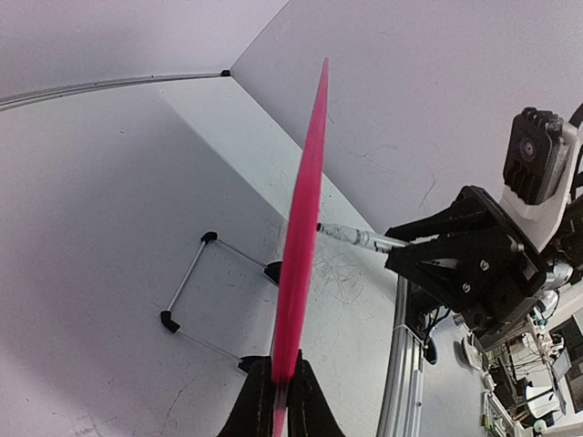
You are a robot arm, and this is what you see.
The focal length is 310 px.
1. Compute the norm of the vector from the spot at 154,88 to the spot at 443,175.
[a] 118.9 centimeters
[b] 70.9 centimeters
[c] 333.8 centimeters
[d] 199.2 centimeters
b
2. distance from camera to the spot at 267,396?
[a] 7.2 centimeters
[b] 34.4 centimeters
[c] 12.1 centimeters
[d] 20.5 centimeters
a
3. What's the length of the vector from the spot at 529,197 to the spot at 190,395?
[a] 16.0 centimeters
[b] 33.3 centimeters
[c] 23.1 centimeters
b
4. Tell me: the spot at 529,197 or the spot at 443,175, which is nearer the camera?
[a] the spot at 529,197
[b] the spot at 443,175
a
5. If I drew a straight line from the spot at 267,396 to the spot at 46,290, how long would it be?
[a] 7.1 centimeters
[b] 26.9 centimeters
[c] 17.2 centimeters
[d] 11.0 centimeters
b
6. Between the spot at 154,88 and the spot at 190,395, which is further from where the shot was taken?
[a] the spot at 190,395
[b] the spot at 154,88
b
7. What distance separates the spot at 46,290 from the camera?
[a] 22.6 centimeters
[b] 47.8 centimeters
a
8. What's the camera depth reading for the spot at 395,186?
[a] 55.8 centimeters
[b] 79.1 centimeters
b
